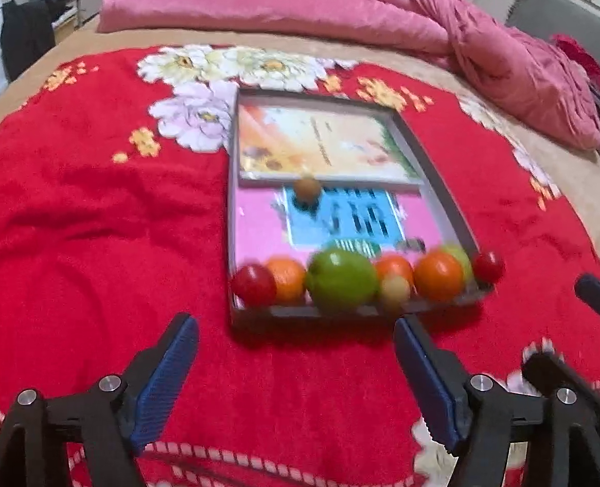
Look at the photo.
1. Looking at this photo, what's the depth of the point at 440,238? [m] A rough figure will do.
roughly 0.31 m
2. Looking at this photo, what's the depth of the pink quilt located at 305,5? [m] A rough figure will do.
roughly 0.60 m
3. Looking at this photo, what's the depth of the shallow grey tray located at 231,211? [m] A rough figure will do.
roughly 0.26 m
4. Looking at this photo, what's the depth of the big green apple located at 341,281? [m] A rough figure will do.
roughly 0.20 m
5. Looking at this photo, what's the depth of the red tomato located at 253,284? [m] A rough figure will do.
roughly 0.19 m
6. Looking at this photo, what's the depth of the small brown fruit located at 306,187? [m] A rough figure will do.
roughly 0.29 m
